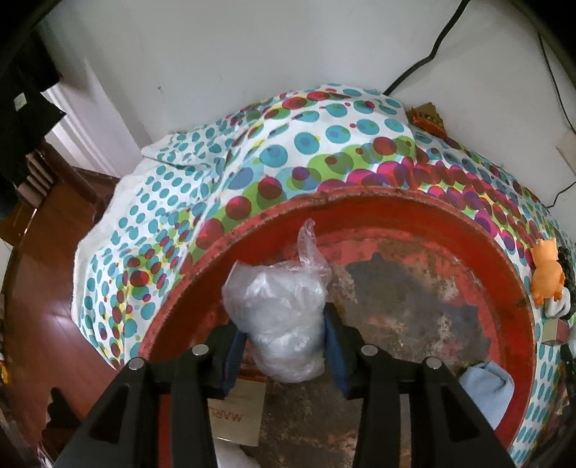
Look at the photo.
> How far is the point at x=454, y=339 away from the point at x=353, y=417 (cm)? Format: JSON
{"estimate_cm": 10.3}
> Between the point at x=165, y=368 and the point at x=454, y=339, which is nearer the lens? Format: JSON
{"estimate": "point at x=165, y=368"}
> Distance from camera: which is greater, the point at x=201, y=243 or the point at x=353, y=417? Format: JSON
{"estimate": "point at x=201, y=243"}
